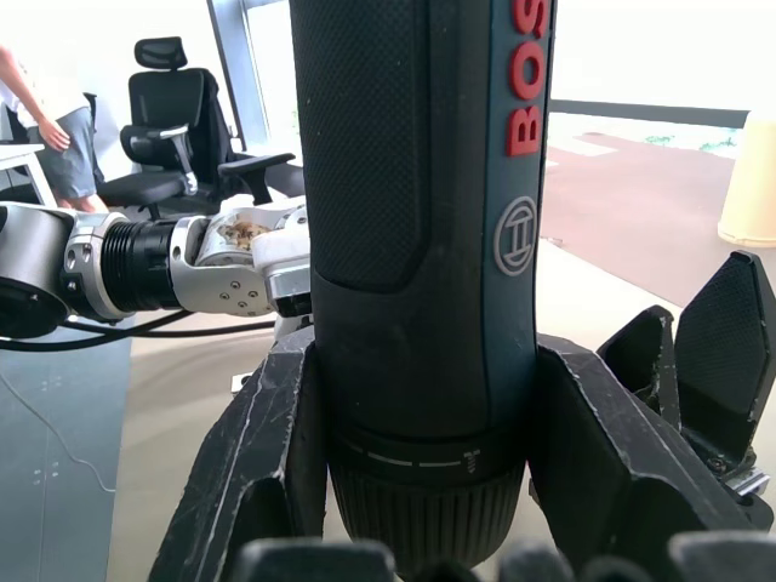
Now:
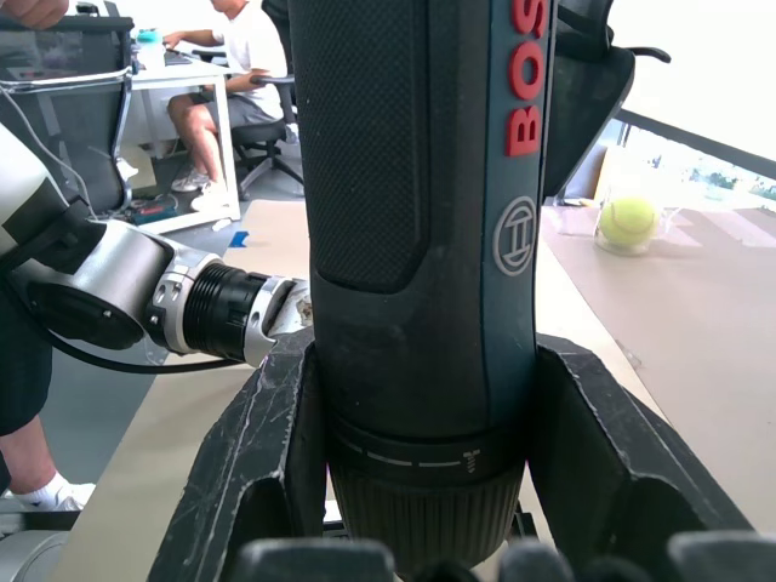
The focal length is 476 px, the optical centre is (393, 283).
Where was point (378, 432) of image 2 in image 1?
on the gripper
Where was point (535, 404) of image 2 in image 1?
on the gripper
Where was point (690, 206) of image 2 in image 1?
hidden
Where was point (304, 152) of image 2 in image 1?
on the gripper
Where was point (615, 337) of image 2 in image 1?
hidden
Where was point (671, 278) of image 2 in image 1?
[550, 188]
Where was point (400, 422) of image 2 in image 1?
on the gripper
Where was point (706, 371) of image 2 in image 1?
[609, 234]
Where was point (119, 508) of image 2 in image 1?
[152, 495]
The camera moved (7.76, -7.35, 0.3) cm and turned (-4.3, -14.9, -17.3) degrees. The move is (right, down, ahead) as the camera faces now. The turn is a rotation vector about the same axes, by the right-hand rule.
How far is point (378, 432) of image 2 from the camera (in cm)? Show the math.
In image 1: it moves with the camera, so can't triangulate
Estimated depth: about 7.6 cm
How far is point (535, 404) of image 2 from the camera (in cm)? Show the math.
In image 1: it moves with the camera, so can't triangulate
Estimated depth: about 8.3 cm
